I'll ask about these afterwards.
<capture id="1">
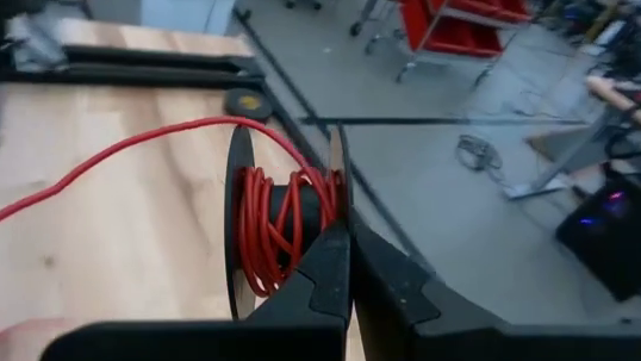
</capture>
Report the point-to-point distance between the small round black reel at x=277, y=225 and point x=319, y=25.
Around 3.45 meters

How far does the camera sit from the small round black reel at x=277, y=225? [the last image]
Around 0.12 meters

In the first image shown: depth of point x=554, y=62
Around 5.44 meters

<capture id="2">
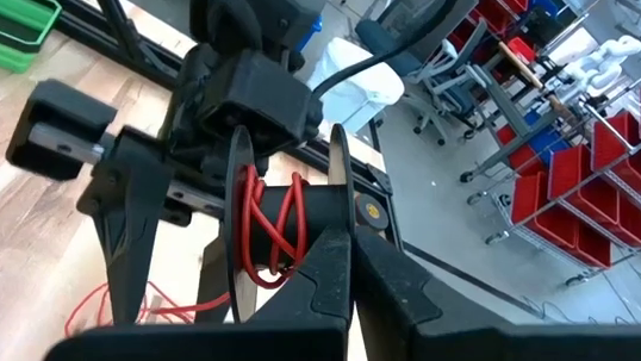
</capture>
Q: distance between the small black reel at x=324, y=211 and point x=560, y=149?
Around 3.49 meters

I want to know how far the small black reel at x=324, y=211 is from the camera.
Around 0.12 meters

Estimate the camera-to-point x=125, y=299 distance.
Around 0.16 meters

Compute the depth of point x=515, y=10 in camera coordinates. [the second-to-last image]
Around 3.22 meters

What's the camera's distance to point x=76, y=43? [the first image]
Around 0.54 meters

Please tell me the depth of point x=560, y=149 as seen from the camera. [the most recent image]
Around 3.05 meters

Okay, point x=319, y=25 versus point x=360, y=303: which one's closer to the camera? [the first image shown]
Point x=360, y=303

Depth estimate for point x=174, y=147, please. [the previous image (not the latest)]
Around 0.49 meters

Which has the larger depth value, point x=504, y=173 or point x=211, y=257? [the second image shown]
Point x=504, y=173

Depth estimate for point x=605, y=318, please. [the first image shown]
Around 1.91 meters

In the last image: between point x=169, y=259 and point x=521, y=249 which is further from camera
Point x=521, y=249

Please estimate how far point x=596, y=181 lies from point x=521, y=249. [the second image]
Around 0.84 meters

